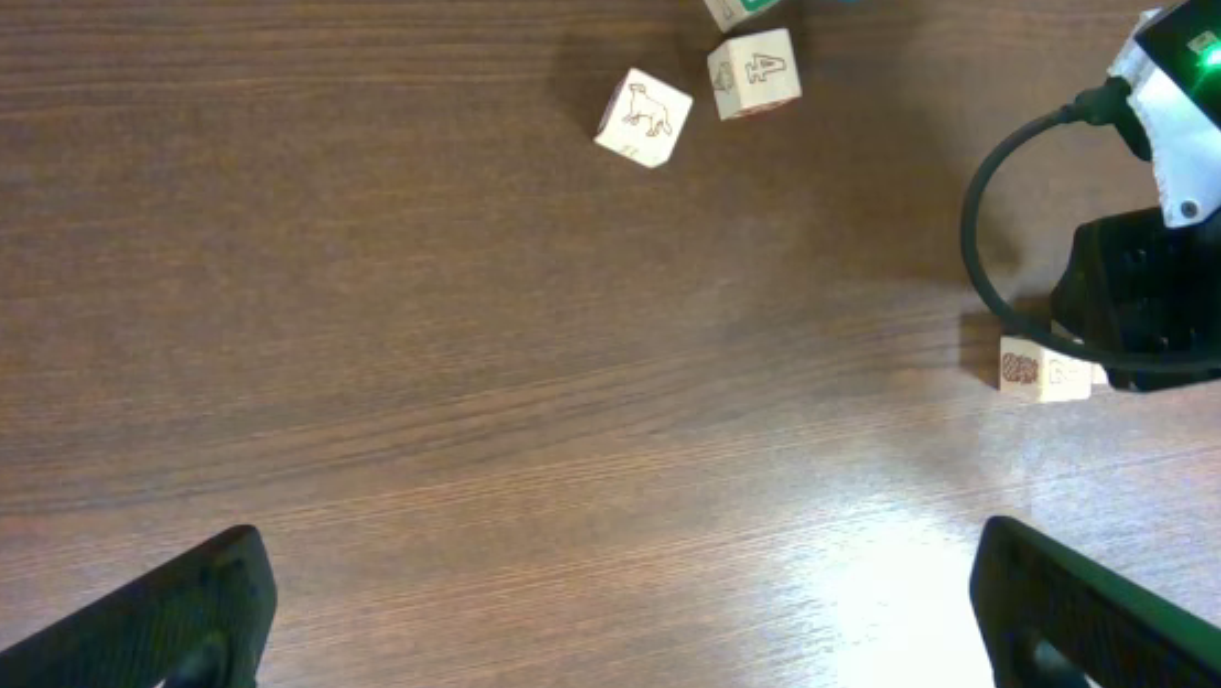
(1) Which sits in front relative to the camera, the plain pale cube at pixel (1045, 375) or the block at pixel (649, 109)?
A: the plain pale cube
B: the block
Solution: B
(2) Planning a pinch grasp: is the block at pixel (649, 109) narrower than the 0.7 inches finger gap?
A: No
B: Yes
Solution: A
